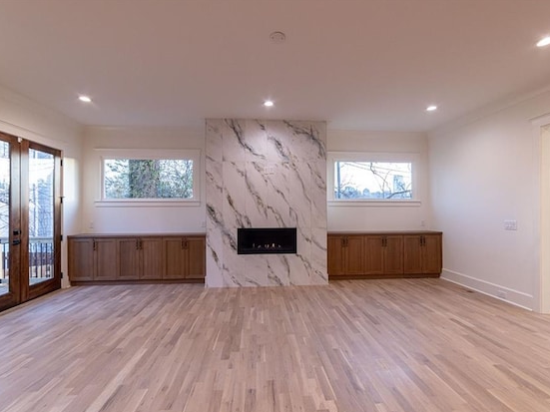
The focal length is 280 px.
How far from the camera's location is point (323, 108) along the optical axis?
4.67m

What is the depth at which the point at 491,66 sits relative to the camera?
3258 millimetres

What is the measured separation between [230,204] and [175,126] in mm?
2072

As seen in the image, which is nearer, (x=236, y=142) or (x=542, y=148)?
(x=542, y=148)

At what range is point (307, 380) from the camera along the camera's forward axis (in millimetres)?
2244

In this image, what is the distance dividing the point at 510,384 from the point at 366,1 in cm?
322

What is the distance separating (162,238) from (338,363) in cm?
404

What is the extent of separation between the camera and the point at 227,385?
2194mm

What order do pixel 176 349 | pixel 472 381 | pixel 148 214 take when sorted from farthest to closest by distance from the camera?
pixel 148 214 → pixel 176 349 → pixel 472 381

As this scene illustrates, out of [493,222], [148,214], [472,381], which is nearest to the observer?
[472,381]

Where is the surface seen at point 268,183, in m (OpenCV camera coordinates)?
(-0.13, -0.43, 5.31)

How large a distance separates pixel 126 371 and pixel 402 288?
441 cm

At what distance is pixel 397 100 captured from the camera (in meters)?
4.34

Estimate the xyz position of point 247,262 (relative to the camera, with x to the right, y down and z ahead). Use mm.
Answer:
(-519, 1063, 5236)

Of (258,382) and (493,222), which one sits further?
(493,222)

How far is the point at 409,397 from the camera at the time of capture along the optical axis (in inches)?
80.2

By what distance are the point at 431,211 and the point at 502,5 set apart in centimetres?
458

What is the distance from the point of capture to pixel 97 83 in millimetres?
3716

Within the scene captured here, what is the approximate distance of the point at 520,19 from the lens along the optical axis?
2429 millimetres

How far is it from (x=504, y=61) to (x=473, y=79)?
1.50 feet

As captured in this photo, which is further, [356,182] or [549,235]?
[356,182]

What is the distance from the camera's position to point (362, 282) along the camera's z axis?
548 centimetres

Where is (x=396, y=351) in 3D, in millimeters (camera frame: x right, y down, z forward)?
(1188, 1421, 2720)
